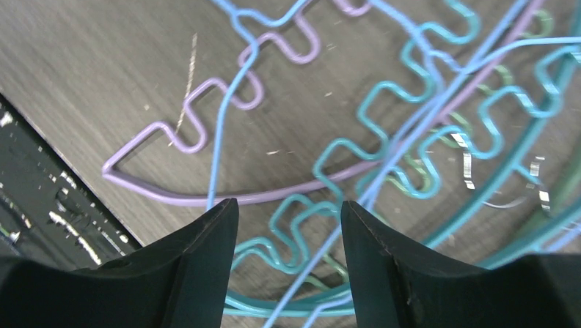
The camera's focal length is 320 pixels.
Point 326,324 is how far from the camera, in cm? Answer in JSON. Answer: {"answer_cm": 23.6}
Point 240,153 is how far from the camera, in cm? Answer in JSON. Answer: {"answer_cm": 22.7}
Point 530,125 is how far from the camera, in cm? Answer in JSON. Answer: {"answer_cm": 21.8}
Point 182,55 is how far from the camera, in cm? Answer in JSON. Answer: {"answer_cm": 22.1}
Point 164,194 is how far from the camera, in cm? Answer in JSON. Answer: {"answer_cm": 22.3}
